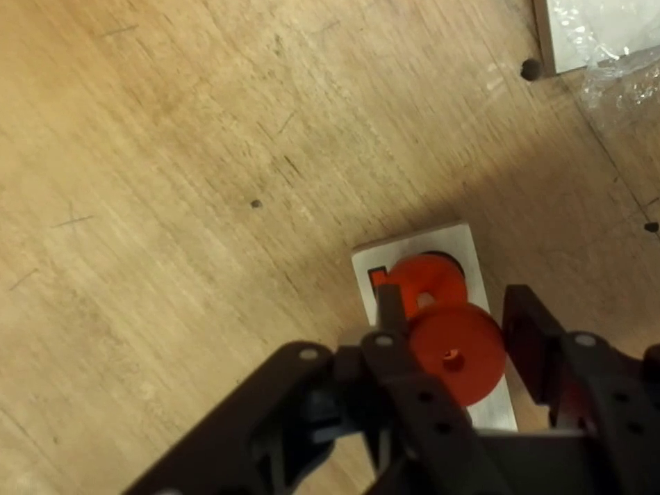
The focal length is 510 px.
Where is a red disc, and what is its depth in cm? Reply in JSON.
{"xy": [454, 330], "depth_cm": 15.8}
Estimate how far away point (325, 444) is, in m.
0.119
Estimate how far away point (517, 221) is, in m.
0.231
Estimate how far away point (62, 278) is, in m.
0.237
